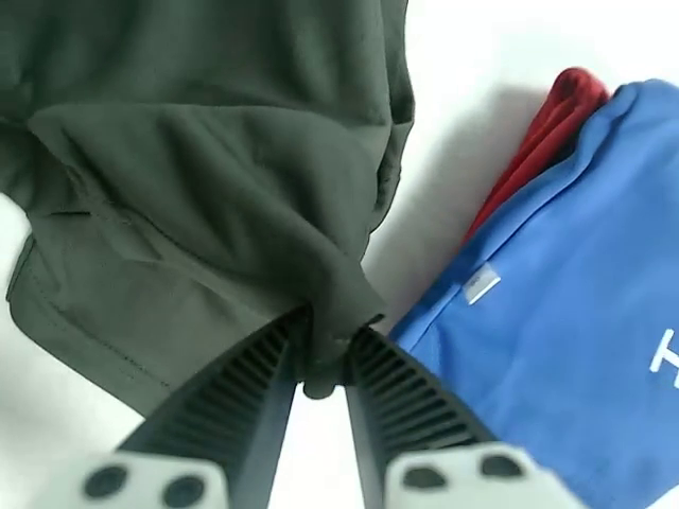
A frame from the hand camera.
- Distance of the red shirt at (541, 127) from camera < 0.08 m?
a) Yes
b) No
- b
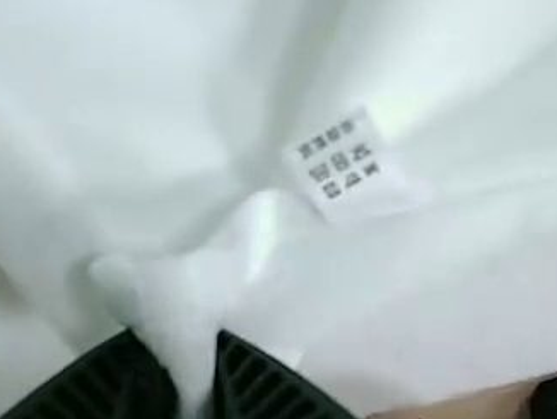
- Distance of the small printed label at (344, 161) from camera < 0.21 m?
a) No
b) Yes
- b
